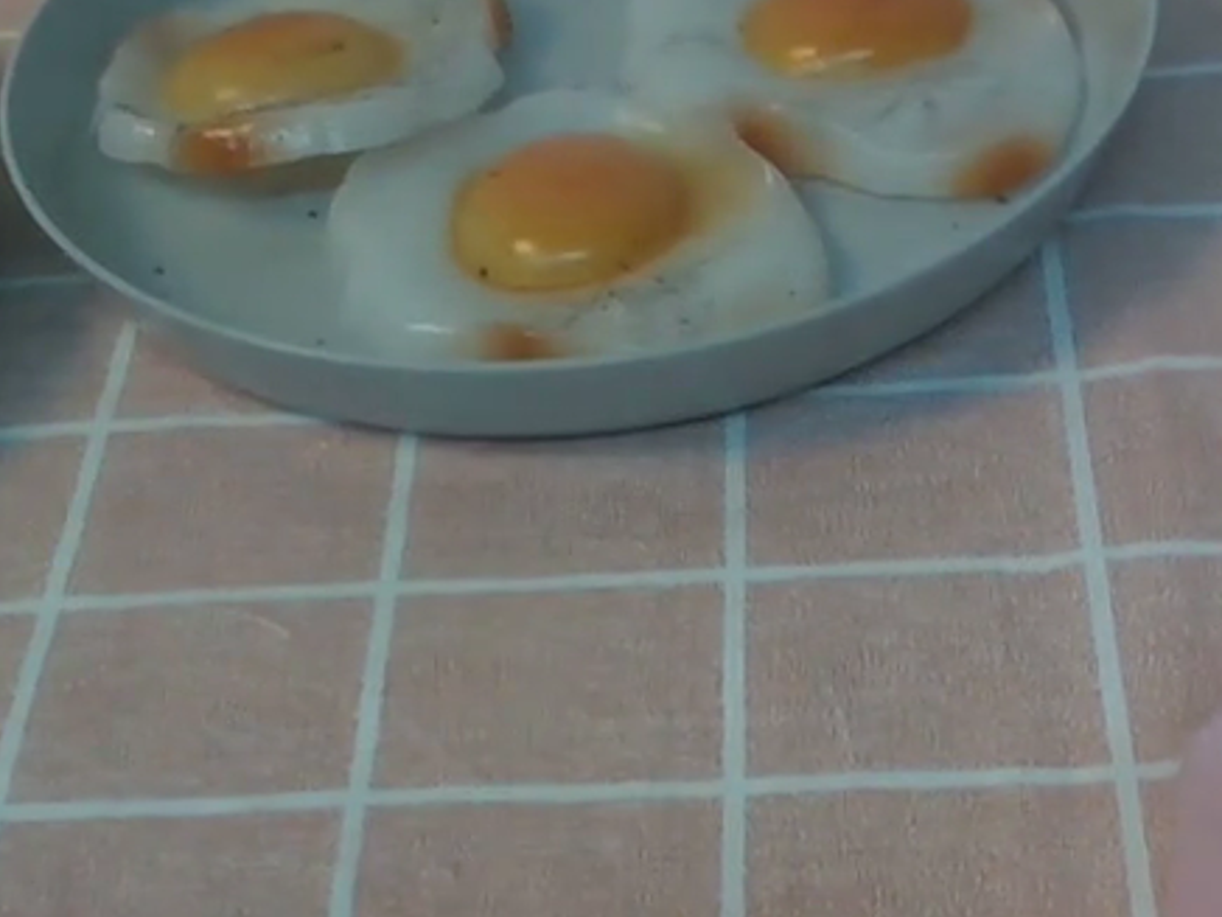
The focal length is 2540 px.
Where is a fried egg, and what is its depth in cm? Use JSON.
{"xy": [864, 29], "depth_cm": 42.7}
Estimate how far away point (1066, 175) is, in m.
0.367
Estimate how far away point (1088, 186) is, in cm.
40.4
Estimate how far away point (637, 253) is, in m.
0.390
